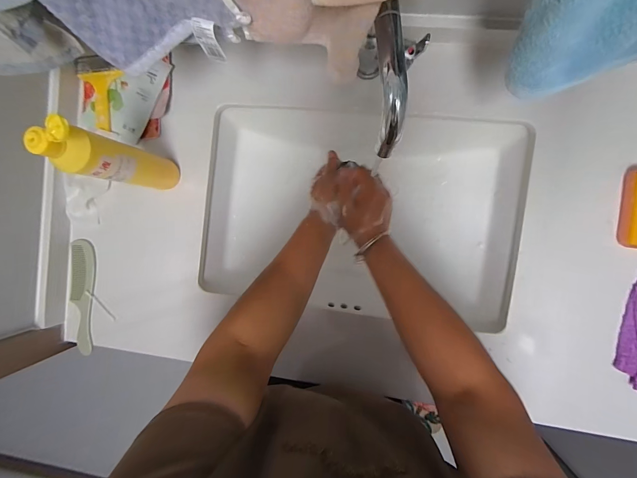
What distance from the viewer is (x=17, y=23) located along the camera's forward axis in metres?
0.33

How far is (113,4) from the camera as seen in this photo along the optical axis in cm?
28.7

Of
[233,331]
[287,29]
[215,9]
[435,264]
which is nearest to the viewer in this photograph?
[215,9]

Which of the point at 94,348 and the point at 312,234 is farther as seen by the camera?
the point at 94,348

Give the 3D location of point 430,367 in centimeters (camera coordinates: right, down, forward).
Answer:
(12.8, 14.7, 35.9)

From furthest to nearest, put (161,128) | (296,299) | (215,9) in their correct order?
(161,128) → (296,299) → (215,9)

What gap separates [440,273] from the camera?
602mm

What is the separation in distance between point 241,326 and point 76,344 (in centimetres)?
44.2

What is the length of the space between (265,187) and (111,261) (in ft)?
1.06

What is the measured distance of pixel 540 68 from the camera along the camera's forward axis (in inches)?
11.38

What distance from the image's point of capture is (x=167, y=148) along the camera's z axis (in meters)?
0.56

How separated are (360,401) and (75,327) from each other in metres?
0.53

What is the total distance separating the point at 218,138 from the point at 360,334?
432 millimetres

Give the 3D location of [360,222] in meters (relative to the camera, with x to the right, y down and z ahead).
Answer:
(0.058, -0.022, 0.432)

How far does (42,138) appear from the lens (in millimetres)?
320

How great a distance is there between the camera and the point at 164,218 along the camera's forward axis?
62.1cm

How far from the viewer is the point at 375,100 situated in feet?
1.89

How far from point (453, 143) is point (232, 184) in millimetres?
435

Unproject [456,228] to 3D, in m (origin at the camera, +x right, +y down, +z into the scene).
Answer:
(0.264, -0.020, 0.598)

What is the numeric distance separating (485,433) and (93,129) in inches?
28.21

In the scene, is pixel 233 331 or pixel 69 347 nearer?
pixel 233 331

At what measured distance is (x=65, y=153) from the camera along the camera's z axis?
34.3 cm
